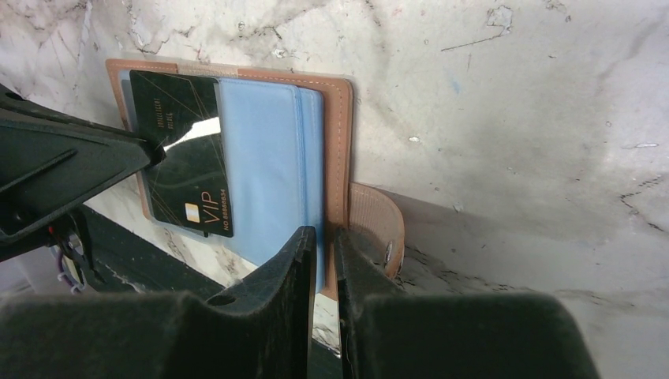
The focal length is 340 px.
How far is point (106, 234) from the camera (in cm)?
32.8
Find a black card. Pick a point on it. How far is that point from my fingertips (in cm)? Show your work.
Where the fingertips would meet: at (324, 235), depth ≈ 14.9 cm
Black card: at (175, 98), depth ≈ 16.8 cm
Forward = object depth − fingertip depth = 16.8 − 14.9 = 1.9 cm
Right of the fingertips ≈ -7.4 cm
Down from the fingertips ≈ -6.5 cm
Straight-line distance = √(forward² + right² + down²) = √(1.9² + (-7.4)² + (-6.5)²) = 10.0 cm
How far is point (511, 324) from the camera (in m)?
0.032
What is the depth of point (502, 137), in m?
0.104
